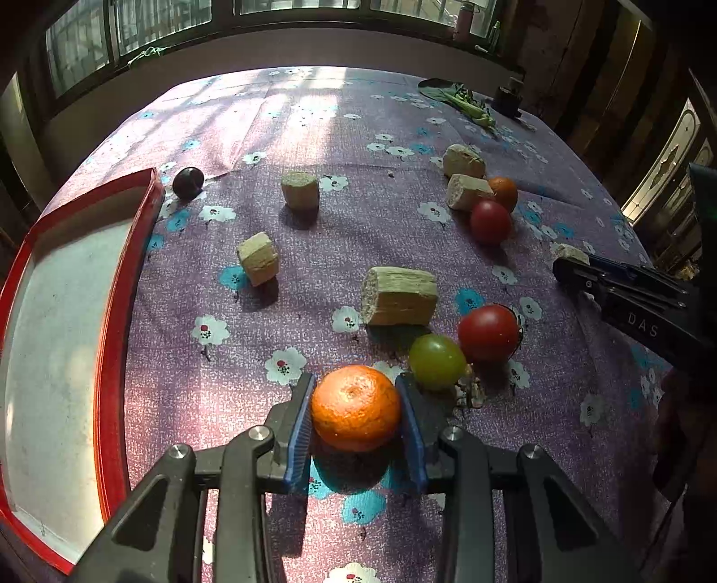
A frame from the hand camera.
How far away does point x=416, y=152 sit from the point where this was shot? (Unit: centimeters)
Roughly 24.2 cm from the viewpoint.
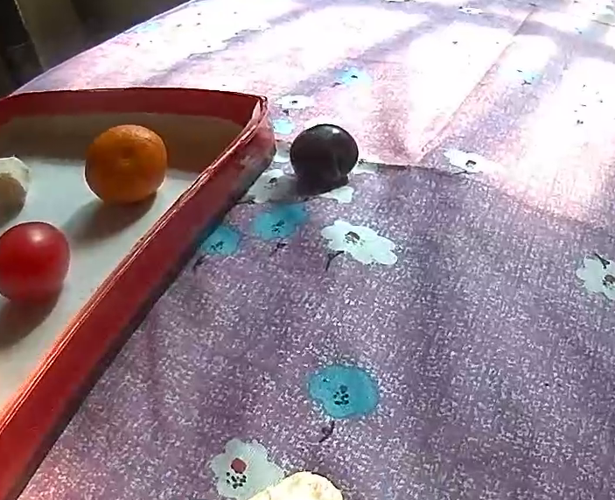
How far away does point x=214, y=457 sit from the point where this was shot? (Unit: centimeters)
Roughly 13.7 cm from the viewpoint.
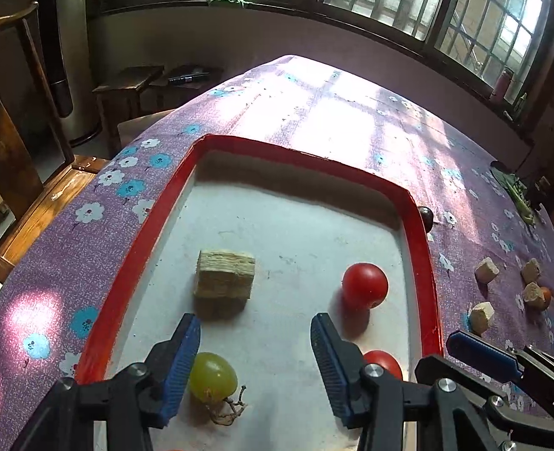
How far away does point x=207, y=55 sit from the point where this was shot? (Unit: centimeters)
Roughly 113.6 cm from the viewpoint.
